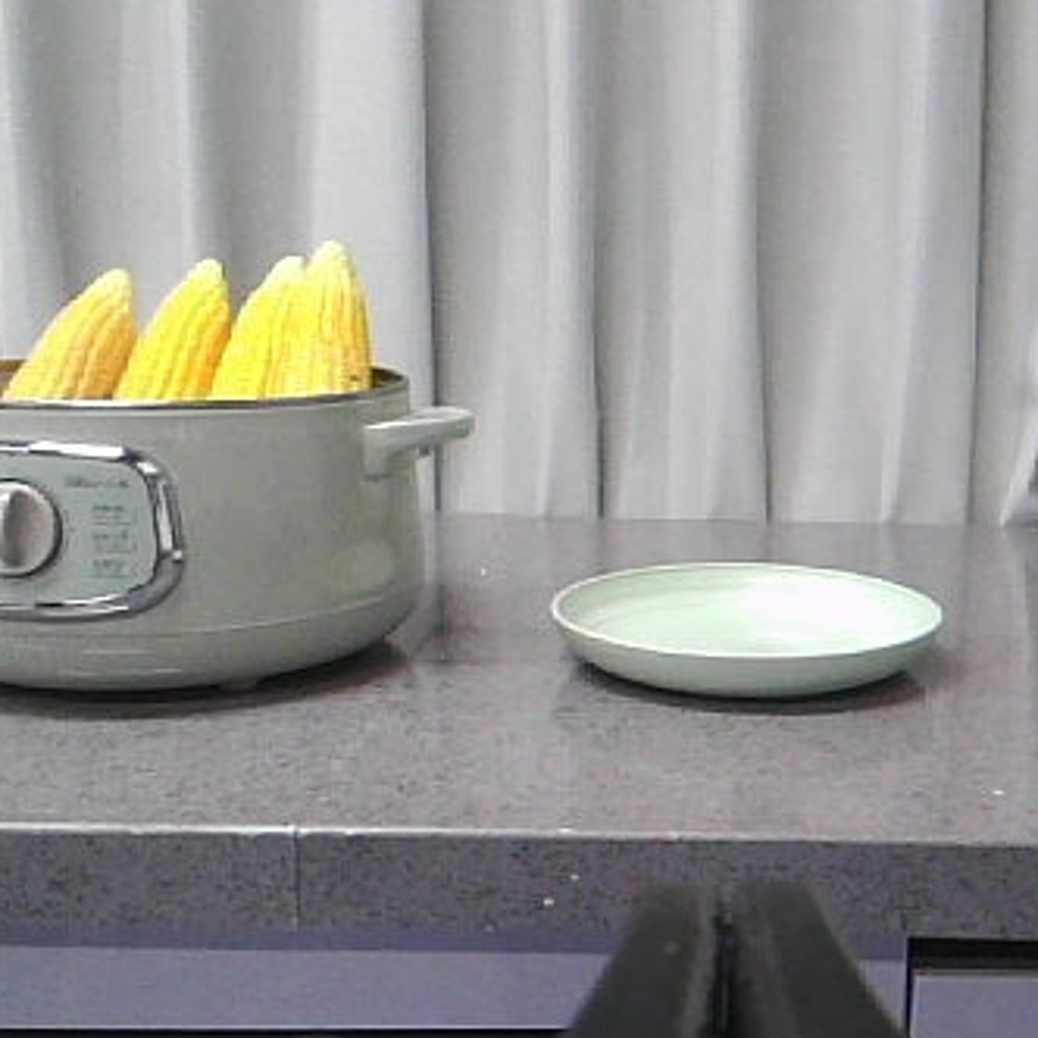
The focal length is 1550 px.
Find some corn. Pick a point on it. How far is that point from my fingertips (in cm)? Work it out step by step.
Where the fingertips would meet: pixel (738, 998), depth: about 12.0 cm
Corn: pixel (82, 348), depth: about 79.7 cm
Ahead = object depth - fingertip depth = 79.7 - 12.0 = 67.7 cm
Right of the fingertips: about -33.5 cm
Down from the fingertips: about -16.5 cm
Total distance = sqrt(ahead^2 + right^2 + down^2) = sqrt(67.7^2 + (-33.5)^2 + (-16.5)^2) = 77.3 cm
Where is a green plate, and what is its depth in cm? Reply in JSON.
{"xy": [714, 626], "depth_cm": 82.6}
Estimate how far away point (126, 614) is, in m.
0.66
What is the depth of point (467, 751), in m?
0.65
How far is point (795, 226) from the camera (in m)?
1.15
